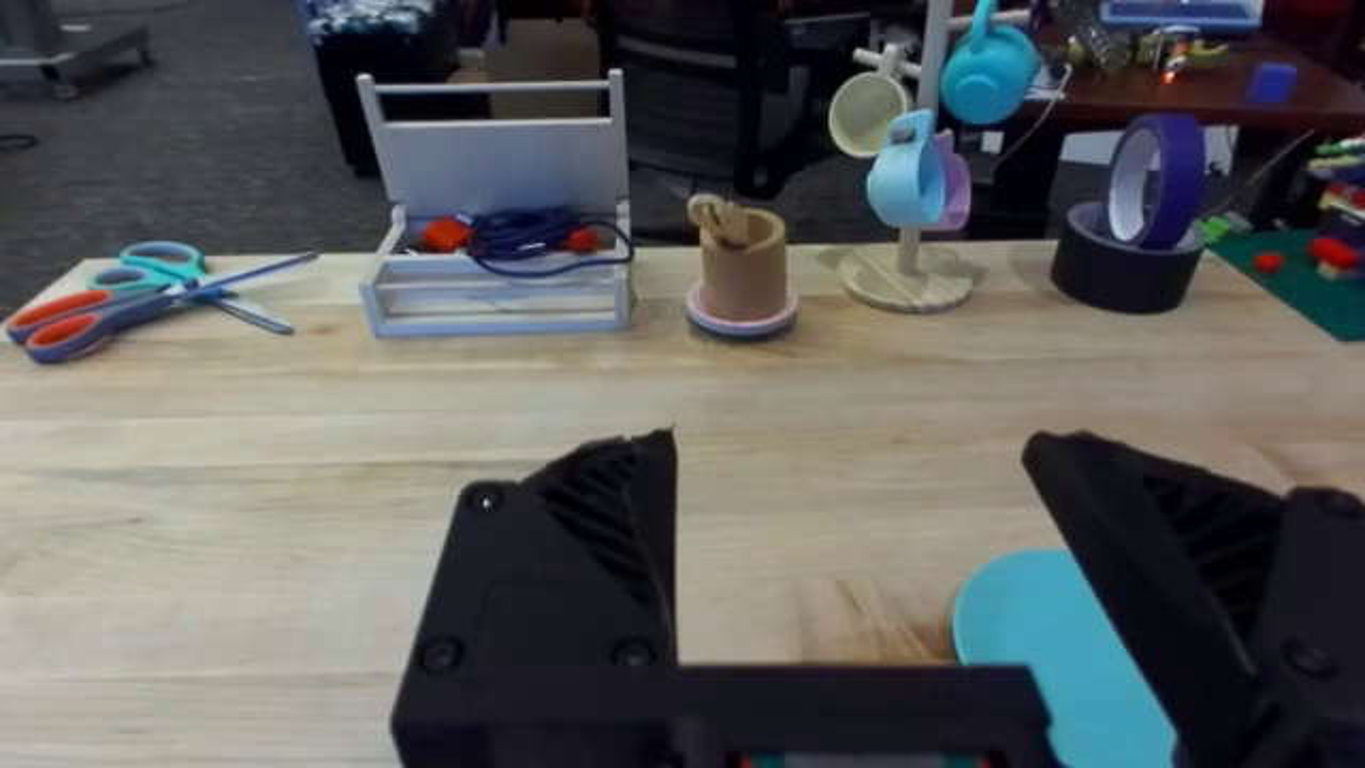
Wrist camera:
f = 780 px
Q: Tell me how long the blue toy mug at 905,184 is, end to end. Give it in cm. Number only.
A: 7.1
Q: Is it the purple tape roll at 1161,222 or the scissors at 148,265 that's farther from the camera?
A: scissors
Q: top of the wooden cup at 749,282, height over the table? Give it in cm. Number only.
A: 7.0
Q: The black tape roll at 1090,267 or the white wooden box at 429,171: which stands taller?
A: white wooden box
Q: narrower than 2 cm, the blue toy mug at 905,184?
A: Nope
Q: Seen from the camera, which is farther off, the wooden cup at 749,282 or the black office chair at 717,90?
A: black office chair
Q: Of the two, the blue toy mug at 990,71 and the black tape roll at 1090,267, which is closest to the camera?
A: blue toy mug
